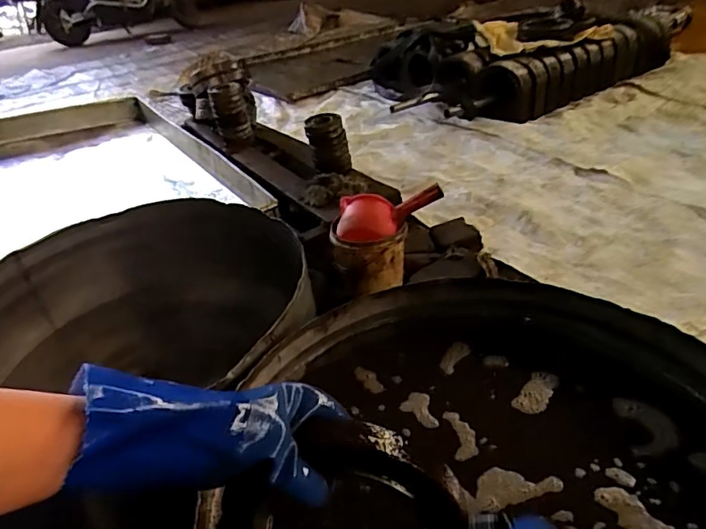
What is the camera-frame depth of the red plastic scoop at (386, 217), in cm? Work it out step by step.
Opposite edges: (339, 209), (443, 195)
Real size across the view ≈ 24.7 cm
Apparent size = sqrt((443 - 339)^2 + (209 - 195)^2) = 105 px
Focal length ≈ 520 px
Distance = focal length * real size / apparent size = 520 * 24.7 / 105 = 122.3 cm
